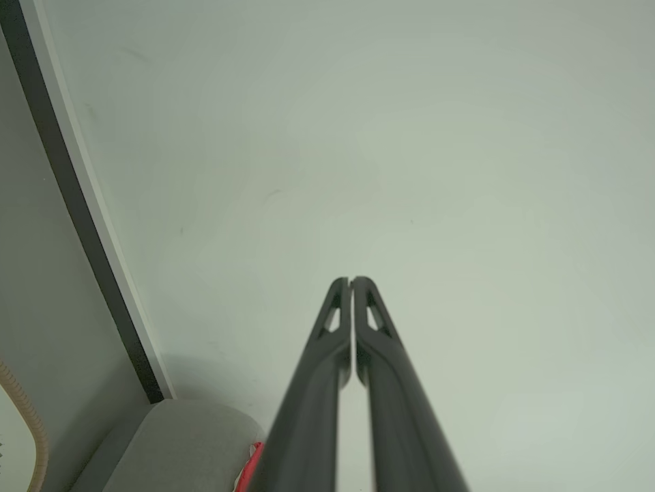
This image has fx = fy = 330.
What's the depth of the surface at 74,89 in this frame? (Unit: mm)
526 mm
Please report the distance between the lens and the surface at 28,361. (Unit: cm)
52.7 cm
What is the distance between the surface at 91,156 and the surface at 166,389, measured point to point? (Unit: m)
0.562 m
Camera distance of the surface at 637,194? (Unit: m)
0.530 m
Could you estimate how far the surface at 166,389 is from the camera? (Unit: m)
0.821 m
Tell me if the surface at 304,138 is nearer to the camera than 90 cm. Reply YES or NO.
YES
